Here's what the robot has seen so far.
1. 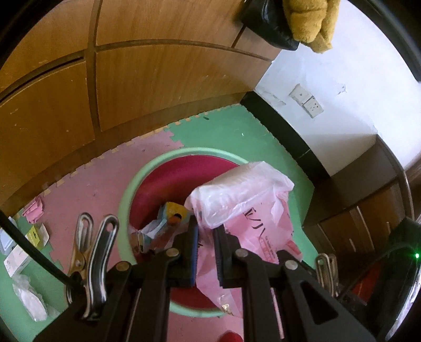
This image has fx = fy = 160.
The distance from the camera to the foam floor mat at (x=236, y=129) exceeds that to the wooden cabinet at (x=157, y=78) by 16.6 inches.
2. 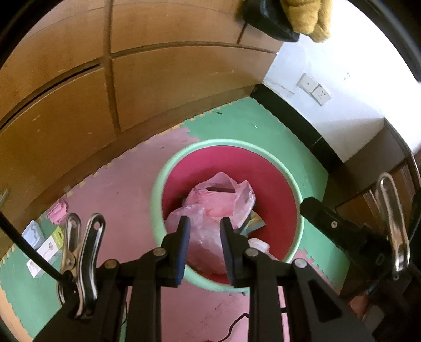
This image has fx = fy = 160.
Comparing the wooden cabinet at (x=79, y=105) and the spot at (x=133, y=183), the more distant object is the spot at (x=133, y=183).
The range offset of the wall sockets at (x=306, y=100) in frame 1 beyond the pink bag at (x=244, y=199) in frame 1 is 20.4 inches.
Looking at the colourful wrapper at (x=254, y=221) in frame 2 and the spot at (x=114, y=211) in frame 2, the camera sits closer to the colourful wrapper at (x=254, y=221) in frame 2.
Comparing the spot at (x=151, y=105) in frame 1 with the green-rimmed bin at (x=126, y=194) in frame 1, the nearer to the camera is the green-rimmed bin at (x=126, y=194) in frame 1.
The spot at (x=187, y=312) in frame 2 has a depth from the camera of 12.7 inches.
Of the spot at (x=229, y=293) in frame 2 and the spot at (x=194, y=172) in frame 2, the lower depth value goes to the spot at (x=194, y=172) in frame 2.
